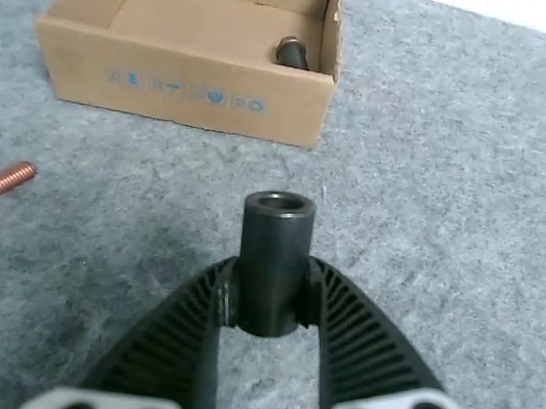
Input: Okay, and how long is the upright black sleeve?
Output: approx. 0.042 m
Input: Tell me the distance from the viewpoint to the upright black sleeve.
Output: approx. 0.116 m
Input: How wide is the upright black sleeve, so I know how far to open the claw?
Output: approx. 0.020 m
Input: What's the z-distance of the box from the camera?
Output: approx. 0.228 m
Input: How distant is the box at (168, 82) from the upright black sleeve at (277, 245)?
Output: approx. 0.146 m
